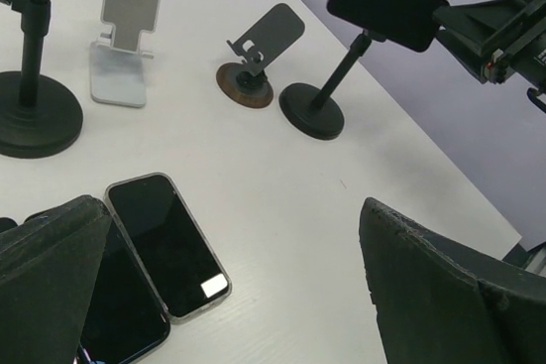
Along its longest axis, the phone at (186, 275) measures 150 mm.
The camera is separated from the phone at (186, 275) by 408 mm.
The photo places the black pole stand at (23, 112) at a depth of 432 mm.
